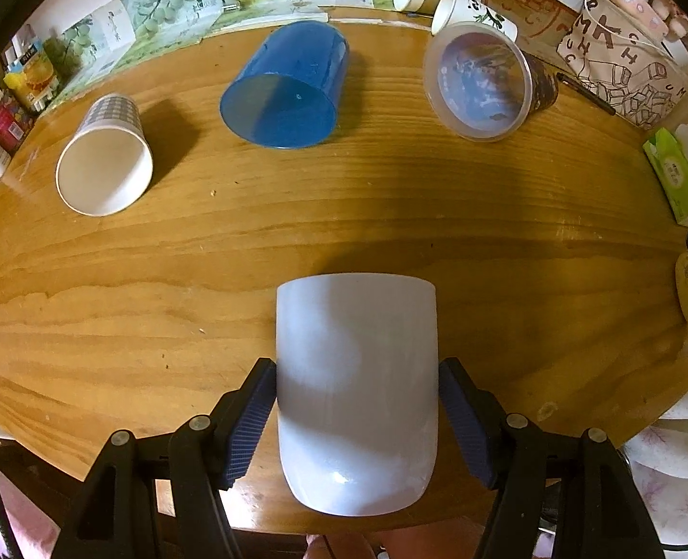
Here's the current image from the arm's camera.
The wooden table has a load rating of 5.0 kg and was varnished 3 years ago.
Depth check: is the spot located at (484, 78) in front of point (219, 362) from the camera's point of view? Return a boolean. false
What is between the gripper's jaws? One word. Cup
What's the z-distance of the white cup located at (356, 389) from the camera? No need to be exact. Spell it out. eighty-nine millimetres
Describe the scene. A black two-jaw gripper holds a smooth white cup over a wooden table. Further back, a paper cup, a blue cup and a clear plastic cup lie on the table. Various packages, a printed bag and a patterned covering are around the edges.
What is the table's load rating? 5.0 kg
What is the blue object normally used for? It is normally used for holding drinks.
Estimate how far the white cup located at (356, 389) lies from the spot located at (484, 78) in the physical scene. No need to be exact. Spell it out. two hundred sixty-five millimetres
